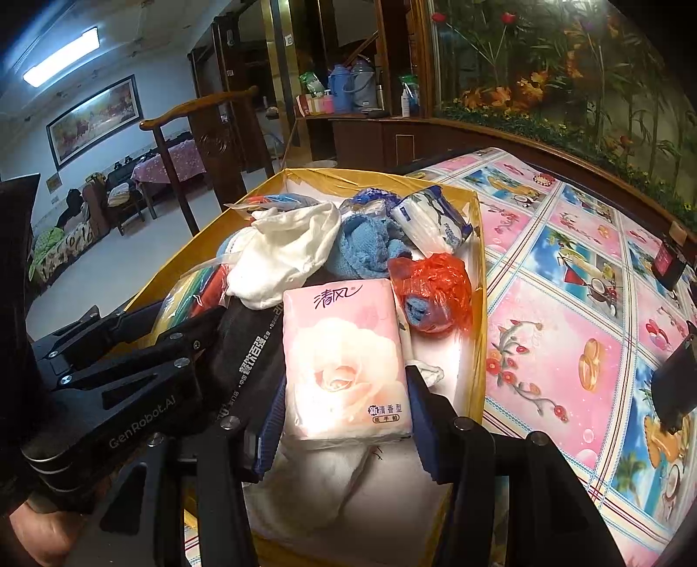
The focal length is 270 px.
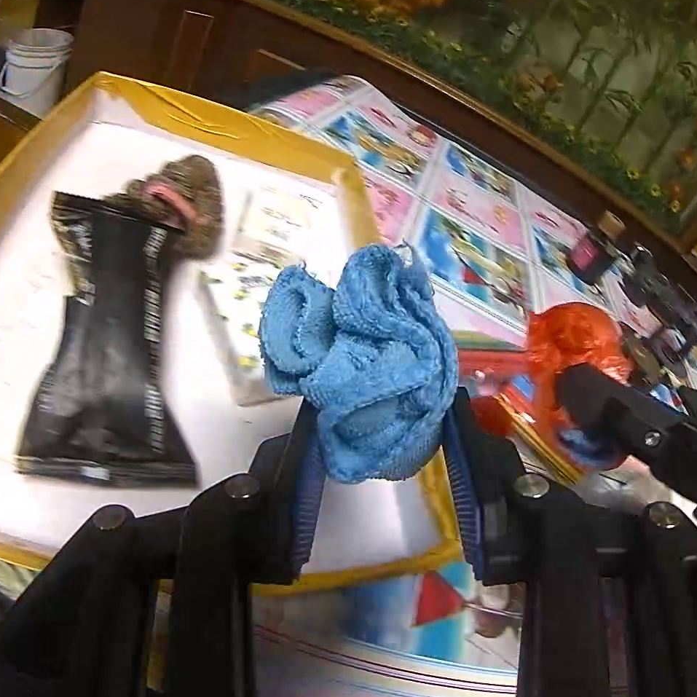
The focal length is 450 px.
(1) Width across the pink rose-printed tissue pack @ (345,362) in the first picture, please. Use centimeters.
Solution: 4.9 cm.
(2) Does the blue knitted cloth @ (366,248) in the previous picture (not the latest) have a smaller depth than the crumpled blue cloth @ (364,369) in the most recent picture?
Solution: No.
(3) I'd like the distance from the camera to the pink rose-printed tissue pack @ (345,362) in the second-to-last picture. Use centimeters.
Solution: 10.6 cm.
